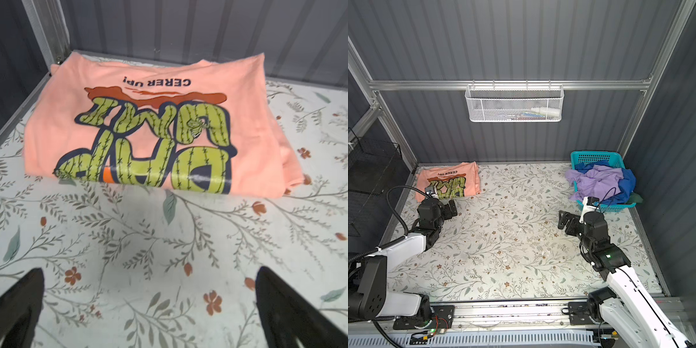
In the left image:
Is the peach t-shirt @ (55, 122) left or right of the robot hand?
(A) right
(B) left

B

Along the line the hand is pointing, how far ahead of the fingertips does the peach t-shirt @ (55, 122) lie?
(A) 0.378 m
(B) 0.180 m

B

